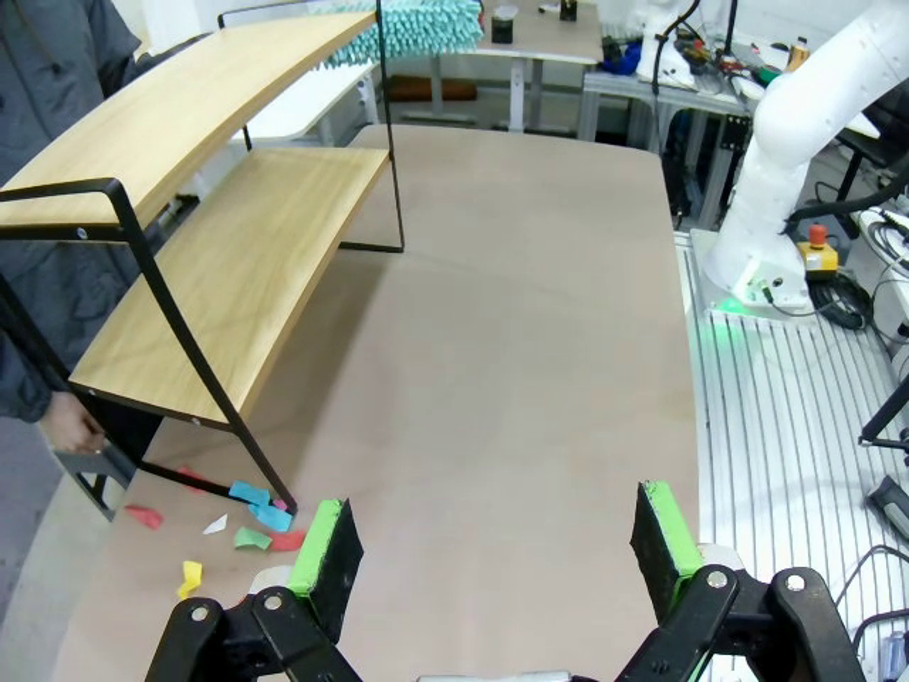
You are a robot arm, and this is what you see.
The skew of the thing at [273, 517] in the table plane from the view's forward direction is 68°.
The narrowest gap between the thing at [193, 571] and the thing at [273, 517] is 0.07 metres.
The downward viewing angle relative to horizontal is 49°.
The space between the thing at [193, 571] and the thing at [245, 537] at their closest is 0.04 metres.
